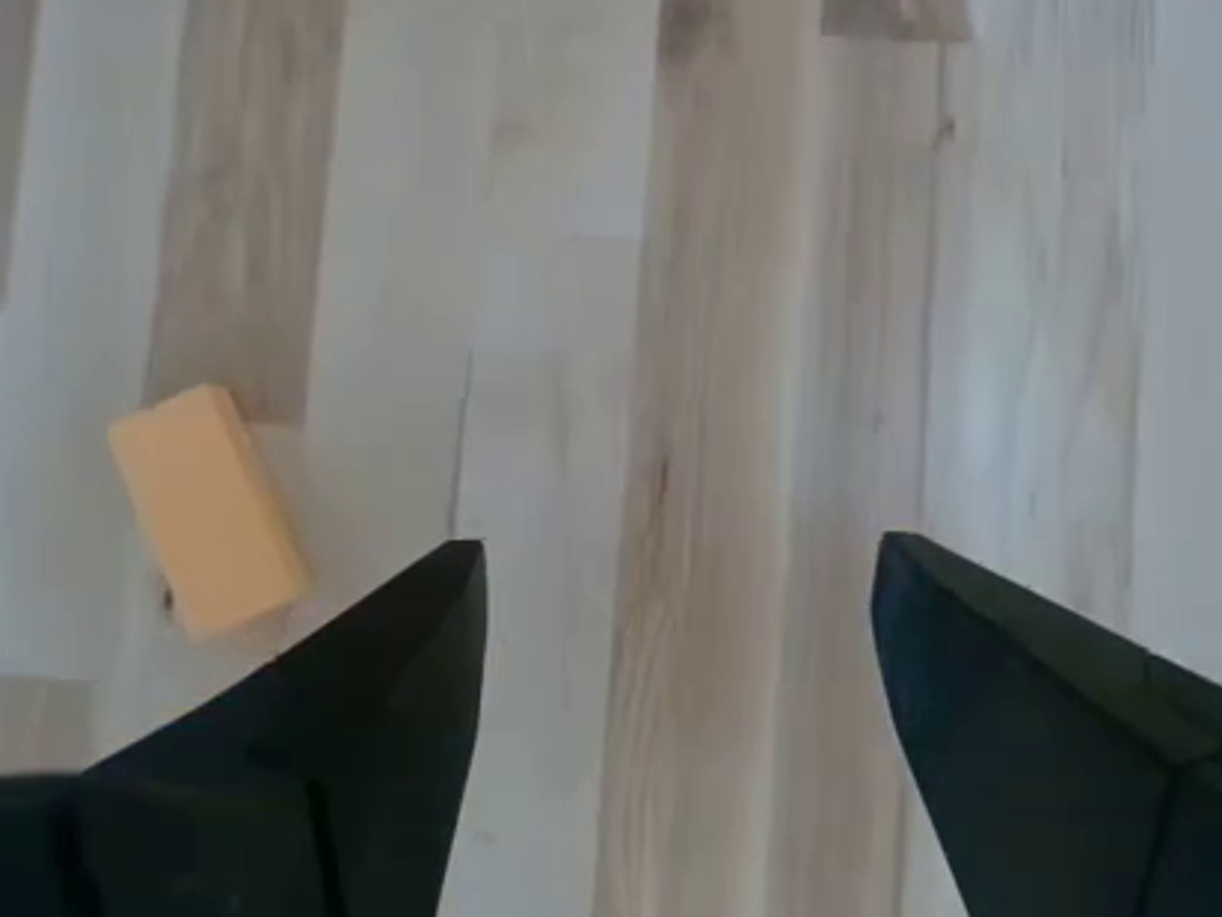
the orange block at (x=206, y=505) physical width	3 centimeters
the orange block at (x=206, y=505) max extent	6 centimeters
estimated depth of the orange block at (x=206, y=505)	25 centimeters
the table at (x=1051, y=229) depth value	25 centimeters
